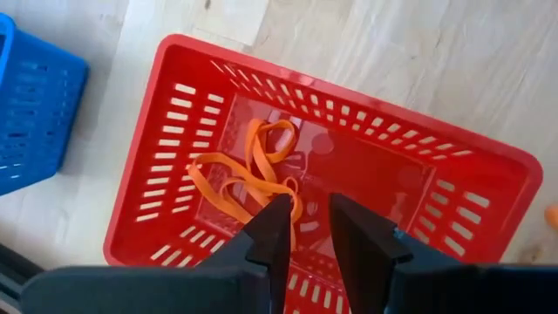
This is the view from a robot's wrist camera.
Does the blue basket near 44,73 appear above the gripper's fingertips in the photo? yes
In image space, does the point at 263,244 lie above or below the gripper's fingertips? below
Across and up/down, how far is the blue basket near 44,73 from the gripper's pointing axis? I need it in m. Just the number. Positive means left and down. (0.150, -0.047)
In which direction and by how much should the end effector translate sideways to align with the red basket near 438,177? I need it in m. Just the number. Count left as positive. -0.072
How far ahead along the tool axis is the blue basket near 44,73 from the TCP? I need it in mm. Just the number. 75
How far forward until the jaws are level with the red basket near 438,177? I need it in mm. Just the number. 38
